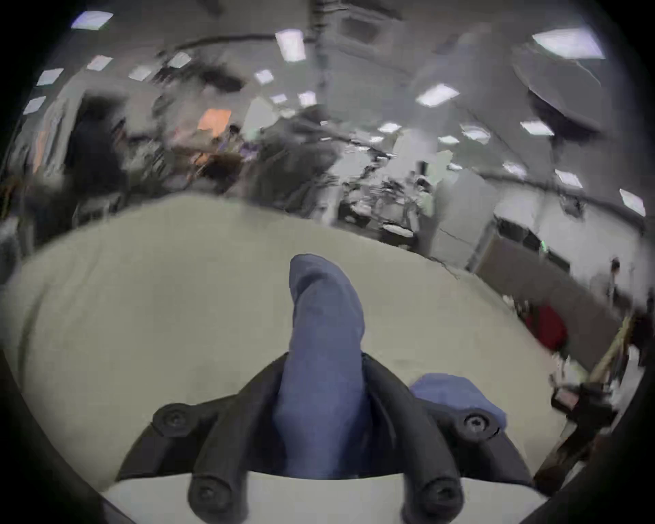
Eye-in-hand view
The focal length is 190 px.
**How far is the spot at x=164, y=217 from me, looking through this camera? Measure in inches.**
Approximately 22.3 in.

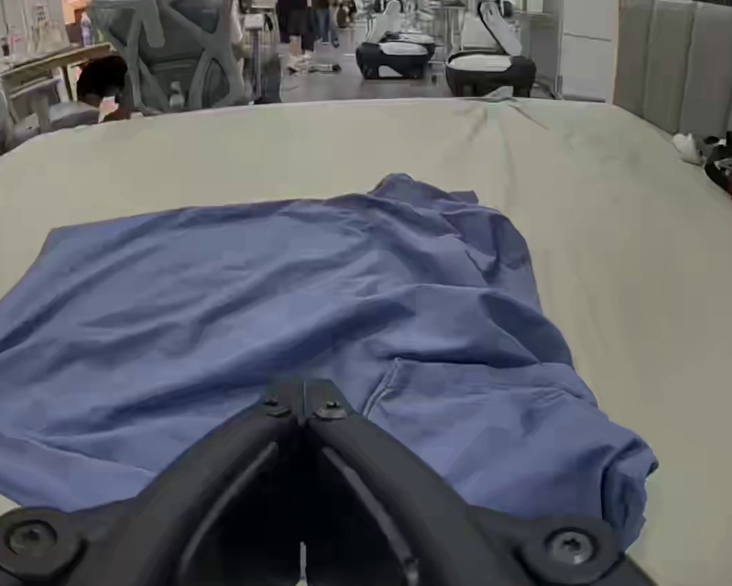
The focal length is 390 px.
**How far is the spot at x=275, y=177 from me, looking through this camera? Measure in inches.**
Approximately 23.7 in.

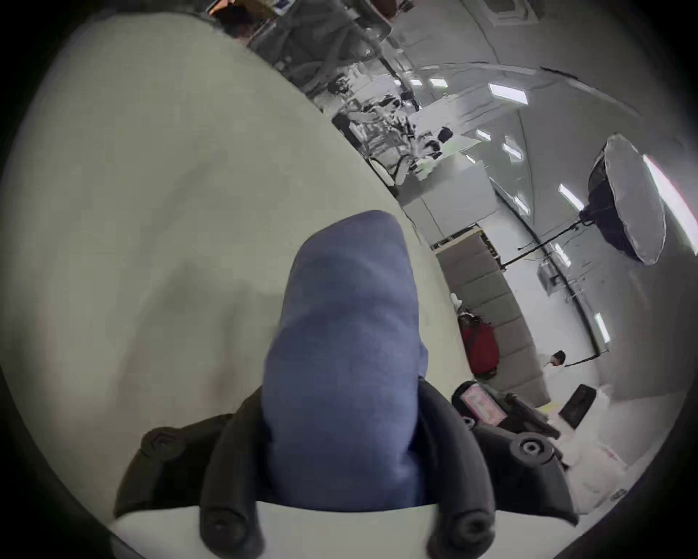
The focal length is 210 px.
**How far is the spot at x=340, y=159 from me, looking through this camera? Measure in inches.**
Approximately 19.8 in.

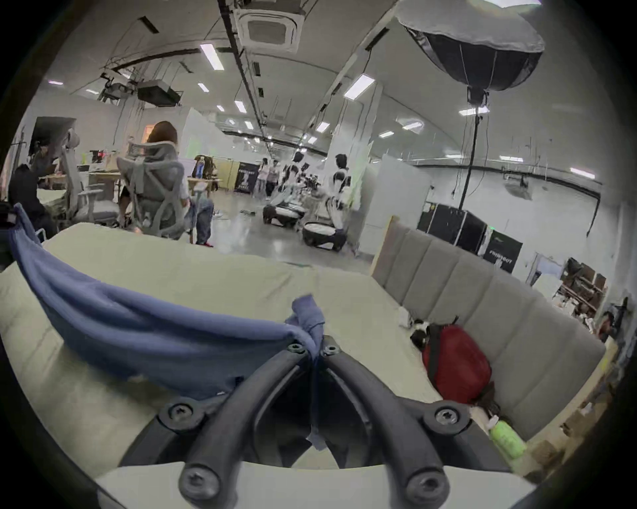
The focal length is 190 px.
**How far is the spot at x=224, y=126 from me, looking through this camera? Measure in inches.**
Approximately 231.7 in.

